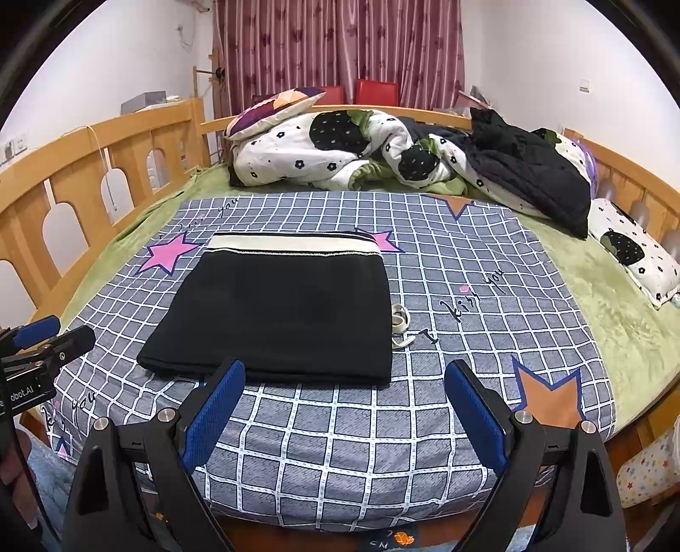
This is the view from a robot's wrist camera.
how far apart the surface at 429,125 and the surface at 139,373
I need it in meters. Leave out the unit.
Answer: 1.15
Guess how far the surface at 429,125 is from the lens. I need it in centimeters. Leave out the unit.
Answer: 86
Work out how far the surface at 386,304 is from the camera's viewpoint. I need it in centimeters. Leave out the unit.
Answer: 32
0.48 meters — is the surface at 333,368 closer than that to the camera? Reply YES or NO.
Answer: YES
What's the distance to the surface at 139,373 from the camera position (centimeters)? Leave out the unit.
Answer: 27
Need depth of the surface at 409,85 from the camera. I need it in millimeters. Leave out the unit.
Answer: 1800
